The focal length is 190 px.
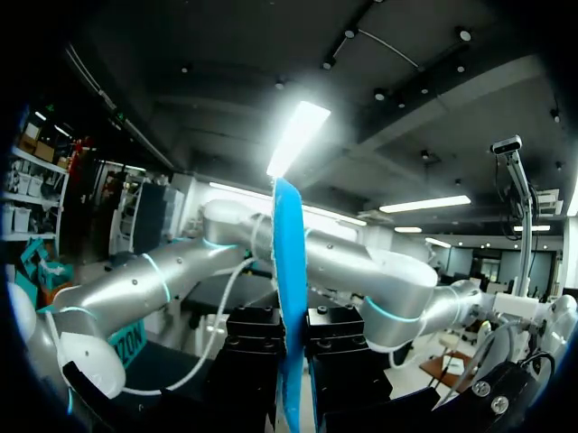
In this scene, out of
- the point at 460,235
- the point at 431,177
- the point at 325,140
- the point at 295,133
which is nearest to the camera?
the point at 295,133

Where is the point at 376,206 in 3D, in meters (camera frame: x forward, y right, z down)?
(6.288, 2.759, -0.618)

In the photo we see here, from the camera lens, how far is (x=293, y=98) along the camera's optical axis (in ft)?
8.193

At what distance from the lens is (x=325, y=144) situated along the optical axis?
369.1 centimetres

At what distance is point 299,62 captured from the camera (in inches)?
68.07

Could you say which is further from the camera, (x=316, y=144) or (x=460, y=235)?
(x=460, y=235)

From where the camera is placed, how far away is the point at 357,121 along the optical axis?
8.970 ft

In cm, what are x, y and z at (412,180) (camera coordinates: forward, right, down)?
(381.6, 268.9, -100.6)

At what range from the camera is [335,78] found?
191.2cm

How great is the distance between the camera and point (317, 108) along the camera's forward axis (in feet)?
4.866

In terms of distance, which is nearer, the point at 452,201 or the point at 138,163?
the point at 452,201

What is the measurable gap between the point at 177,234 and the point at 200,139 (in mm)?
3348

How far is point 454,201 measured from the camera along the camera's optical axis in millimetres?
2584

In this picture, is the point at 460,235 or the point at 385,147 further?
the point at 460,235

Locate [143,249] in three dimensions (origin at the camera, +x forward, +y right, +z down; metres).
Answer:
(1.365, -1.467, 0.245)

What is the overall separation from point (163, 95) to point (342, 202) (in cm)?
615.4

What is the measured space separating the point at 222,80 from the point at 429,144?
3.680 meters

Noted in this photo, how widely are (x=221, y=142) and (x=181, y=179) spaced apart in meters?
2.628

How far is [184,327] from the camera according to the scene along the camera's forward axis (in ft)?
3.652

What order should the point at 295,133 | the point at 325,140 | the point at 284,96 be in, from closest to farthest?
the point at 295,133 < the point at 284,96 < the point at 325,140

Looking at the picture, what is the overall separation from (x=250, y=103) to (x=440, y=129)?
118.05 inches

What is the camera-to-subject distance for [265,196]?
21.362ft

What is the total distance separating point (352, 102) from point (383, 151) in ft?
3.876
